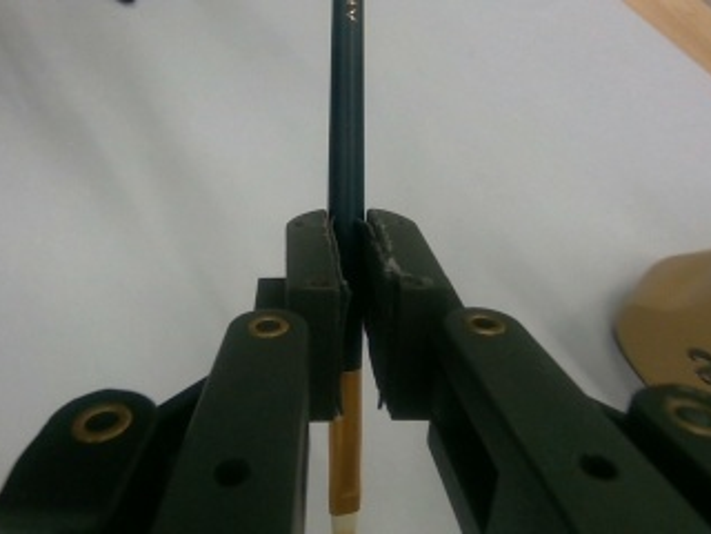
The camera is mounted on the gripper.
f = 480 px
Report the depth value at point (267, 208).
19.6 cm
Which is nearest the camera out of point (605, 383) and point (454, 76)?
point (605, 383)
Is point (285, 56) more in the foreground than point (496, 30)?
yes
